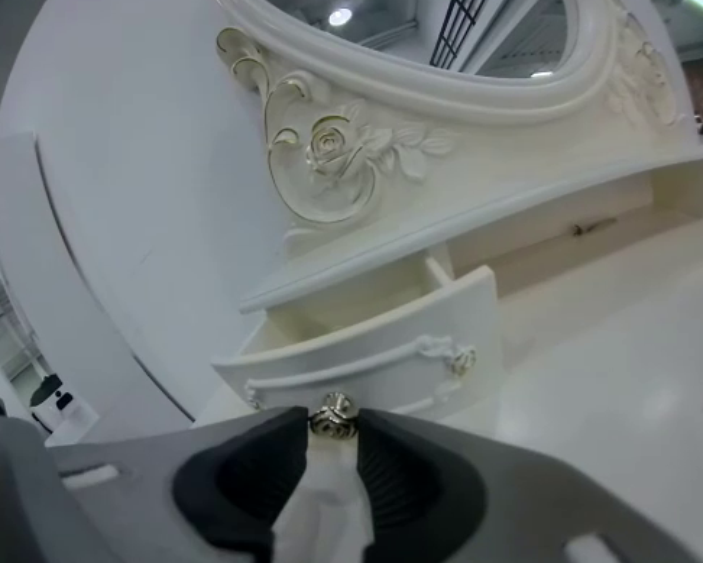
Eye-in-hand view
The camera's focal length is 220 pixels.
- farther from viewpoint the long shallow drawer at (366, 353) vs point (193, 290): Point (193, 290).
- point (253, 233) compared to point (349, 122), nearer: Point (349, 122).
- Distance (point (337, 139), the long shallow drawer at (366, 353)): 20.9 cm.
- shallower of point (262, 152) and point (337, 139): Point (337, 139).
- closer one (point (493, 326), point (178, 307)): Point (493, 326).
